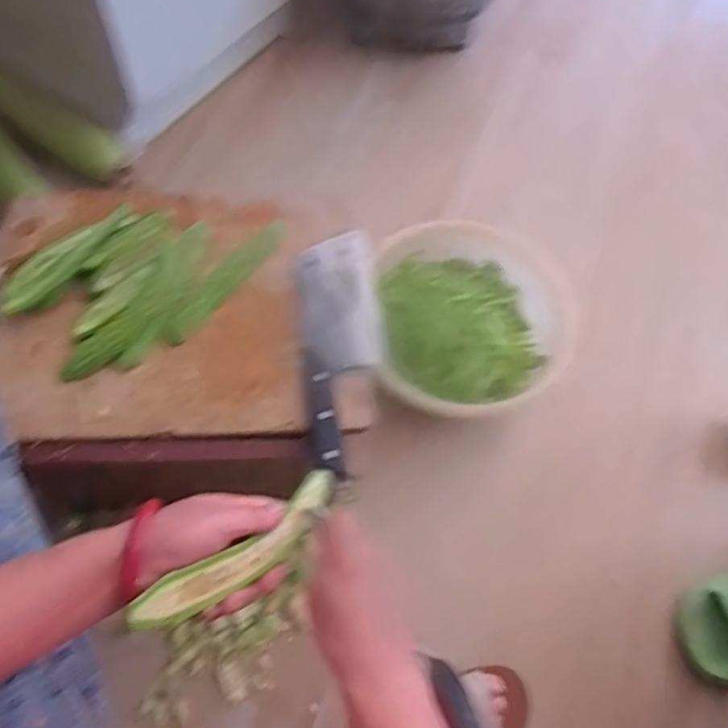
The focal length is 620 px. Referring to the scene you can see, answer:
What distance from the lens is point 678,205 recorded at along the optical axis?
3.687 ft

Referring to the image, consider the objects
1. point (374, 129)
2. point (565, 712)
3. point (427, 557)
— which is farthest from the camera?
point (374, 129)

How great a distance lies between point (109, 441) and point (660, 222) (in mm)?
986

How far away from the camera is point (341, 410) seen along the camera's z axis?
60.3 centimetres

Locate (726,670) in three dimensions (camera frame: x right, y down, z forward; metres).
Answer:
(0.416, 0.351, 0.738)

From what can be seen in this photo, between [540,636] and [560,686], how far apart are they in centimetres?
5.5

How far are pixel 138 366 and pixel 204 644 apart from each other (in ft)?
1.125

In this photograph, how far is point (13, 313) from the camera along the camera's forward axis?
1.974 feet

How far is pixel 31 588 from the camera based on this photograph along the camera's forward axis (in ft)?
1.241

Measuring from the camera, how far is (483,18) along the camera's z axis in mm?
1141

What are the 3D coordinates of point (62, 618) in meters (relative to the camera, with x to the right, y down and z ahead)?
(-0.189, 0.159, 0.381)

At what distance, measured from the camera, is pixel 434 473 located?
84.9 centimetres

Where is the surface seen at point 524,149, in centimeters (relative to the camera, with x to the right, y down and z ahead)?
(28.8, -38.7, 111.5)

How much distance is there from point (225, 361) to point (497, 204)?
24.12 inches

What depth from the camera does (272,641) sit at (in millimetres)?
731

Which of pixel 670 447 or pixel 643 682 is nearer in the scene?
pixel 643 682

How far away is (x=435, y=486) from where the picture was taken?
2.772 ft

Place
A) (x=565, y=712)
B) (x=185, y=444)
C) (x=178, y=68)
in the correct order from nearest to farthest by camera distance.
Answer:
1. (x=185, y=444)
2. (x=565, y=712)
3. (x=178, y=68)

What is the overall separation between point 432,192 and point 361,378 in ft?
1.661

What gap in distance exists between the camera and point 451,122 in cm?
108.4

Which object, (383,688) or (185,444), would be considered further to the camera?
(185,444)

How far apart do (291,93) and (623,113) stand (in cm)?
62.9

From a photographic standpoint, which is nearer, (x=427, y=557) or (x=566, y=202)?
(x=427, y=557)
